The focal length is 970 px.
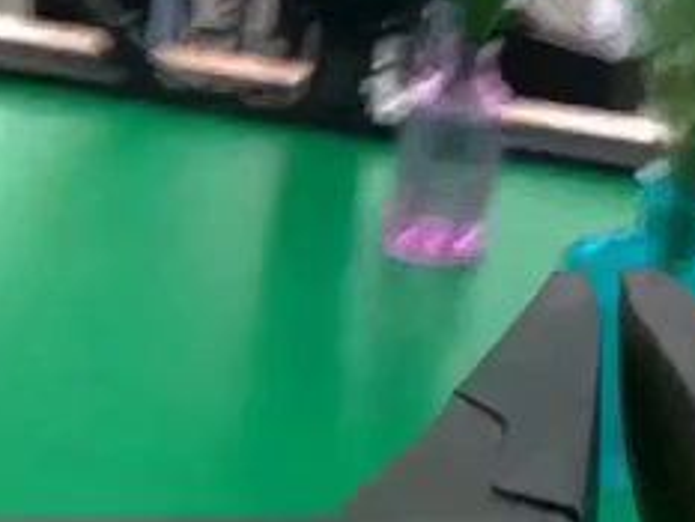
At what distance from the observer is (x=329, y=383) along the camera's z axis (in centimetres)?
44.5

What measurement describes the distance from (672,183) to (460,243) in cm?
22.2

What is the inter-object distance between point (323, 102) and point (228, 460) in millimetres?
425

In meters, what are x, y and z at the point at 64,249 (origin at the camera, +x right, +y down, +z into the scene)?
(-0.143, -0.008, 0.528)

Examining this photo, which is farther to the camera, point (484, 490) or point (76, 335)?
point (76, 335)

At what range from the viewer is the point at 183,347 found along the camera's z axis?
1.496 ft

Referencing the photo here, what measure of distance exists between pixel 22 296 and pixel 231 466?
154 millimetres

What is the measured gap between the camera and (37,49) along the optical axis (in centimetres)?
80.4

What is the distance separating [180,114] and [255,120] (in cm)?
5.5

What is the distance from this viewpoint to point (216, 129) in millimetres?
733

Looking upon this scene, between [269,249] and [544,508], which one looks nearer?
[544,508]

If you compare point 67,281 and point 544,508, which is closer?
point 544,508

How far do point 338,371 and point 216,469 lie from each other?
89 mm

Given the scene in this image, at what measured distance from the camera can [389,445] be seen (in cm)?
40.8

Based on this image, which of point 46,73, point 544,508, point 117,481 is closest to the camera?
point 544,508

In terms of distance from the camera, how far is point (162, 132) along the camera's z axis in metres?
0.71

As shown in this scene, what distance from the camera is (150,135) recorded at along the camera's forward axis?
699mm

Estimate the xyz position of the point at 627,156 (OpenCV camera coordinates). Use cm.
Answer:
(23.6, -8.7, 78.7)

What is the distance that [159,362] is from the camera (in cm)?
44.4

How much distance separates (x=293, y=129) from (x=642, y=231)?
0.42 metres

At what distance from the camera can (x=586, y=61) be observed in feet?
7.65

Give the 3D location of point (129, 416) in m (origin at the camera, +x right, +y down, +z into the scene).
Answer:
(-0.083, 0.059, 0.406)

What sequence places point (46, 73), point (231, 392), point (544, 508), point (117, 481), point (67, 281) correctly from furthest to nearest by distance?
point (46, 73) > point (67, 281) > point (231, 392) > point (117, 481) > point (544, 508)
